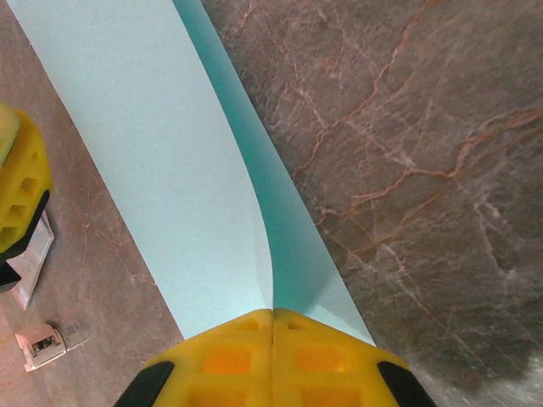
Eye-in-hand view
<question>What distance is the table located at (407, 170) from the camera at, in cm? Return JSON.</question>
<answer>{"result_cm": 7}</answer>
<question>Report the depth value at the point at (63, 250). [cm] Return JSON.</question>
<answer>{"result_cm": 24}</answer>
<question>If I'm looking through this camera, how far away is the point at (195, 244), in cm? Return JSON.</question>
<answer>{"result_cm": 13}</answer>
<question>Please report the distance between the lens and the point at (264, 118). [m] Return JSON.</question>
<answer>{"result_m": 0.09}</answer>
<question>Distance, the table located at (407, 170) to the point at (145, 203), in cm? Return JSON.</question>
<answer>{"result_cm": 11}</answer>
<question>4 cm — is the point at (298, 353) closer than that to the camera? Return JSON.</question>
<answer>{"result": false}</answer>
